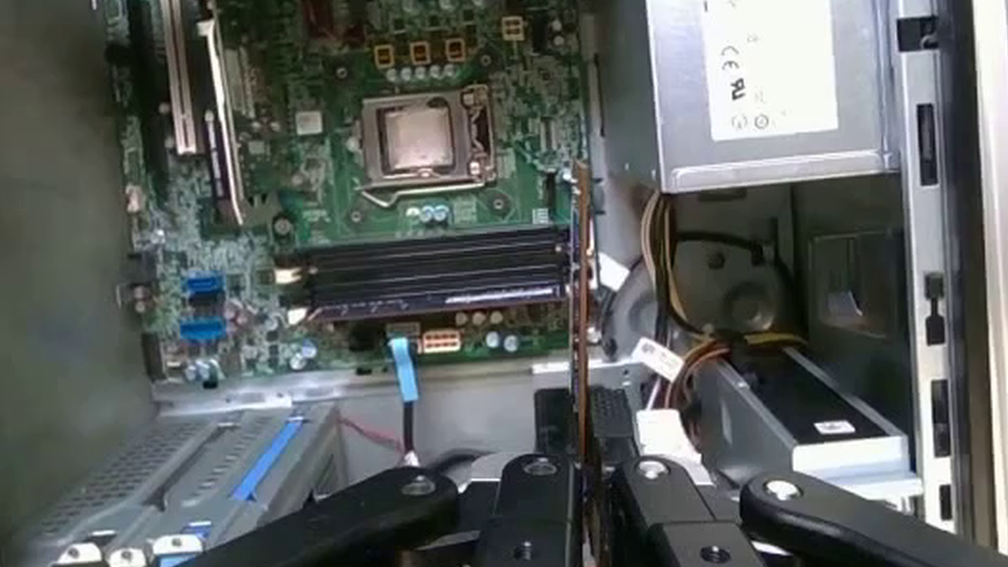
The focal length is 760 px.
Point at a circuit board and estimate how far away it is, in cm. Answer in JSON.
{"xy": [451, 23], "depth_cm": 39.2}
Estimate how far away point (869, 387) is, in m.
0.291
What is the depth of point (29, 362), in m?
0.311
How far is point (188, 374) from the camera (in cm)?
39.6
